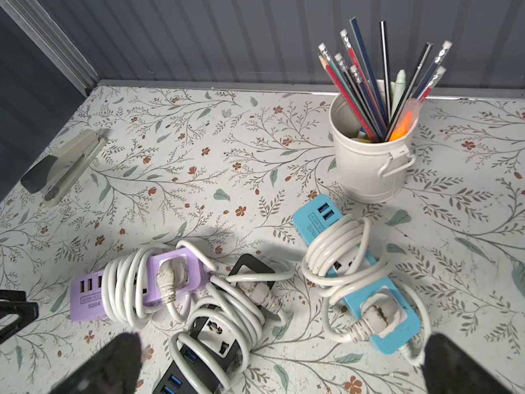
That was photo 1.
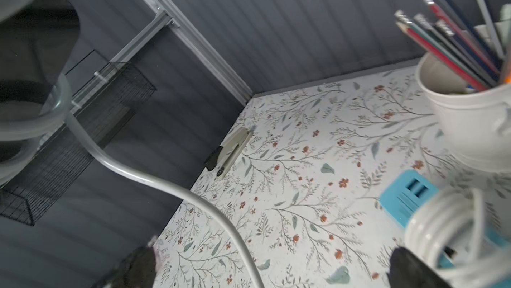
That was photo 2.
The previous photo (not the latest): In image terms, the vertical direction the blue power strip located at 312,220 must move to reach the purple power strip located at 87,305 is down.
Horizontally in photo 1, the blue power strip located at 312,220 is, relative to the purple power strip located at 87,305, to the right.
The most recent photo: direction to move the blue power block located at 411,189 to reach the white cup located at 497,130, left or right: right
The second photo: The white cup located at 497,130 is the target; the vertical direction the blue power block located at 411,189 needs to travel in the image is up.
